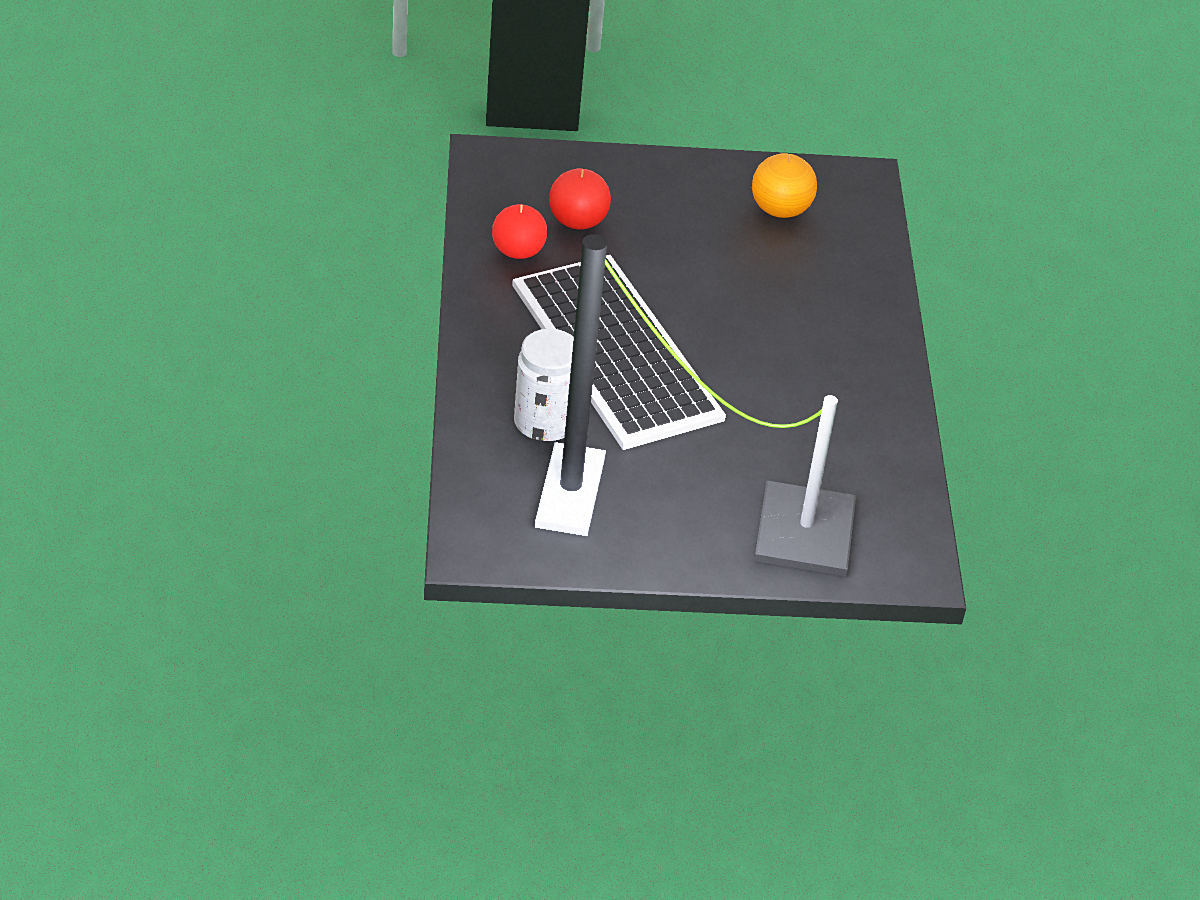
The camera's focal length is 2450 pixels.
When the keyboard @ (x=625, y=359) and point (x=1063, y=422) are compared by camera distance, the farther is point (x=1063, y=422).
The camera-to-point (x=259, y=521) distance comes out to 3.83m.
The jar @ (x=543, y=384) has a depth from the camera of 2.69m.
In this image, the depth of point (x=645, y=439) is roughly 2.76m.
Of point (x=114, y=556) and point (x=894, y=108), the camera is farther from point (x=894, y=108).
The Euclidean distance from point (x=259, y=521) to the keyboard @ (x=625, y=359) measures 1.16m.
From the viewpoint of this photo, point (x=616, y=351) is 2.85m away.
